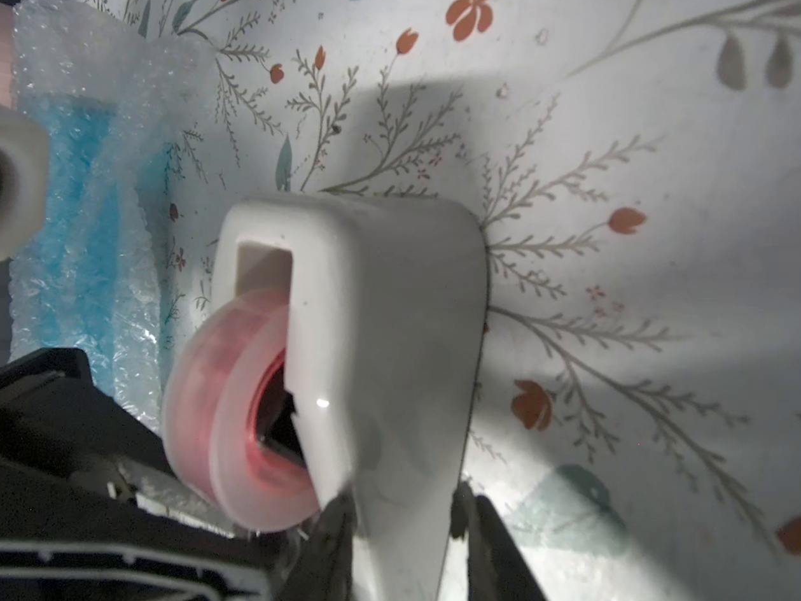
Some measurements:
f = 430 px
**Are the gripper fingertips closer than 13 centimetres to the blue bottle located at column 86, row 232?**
No.

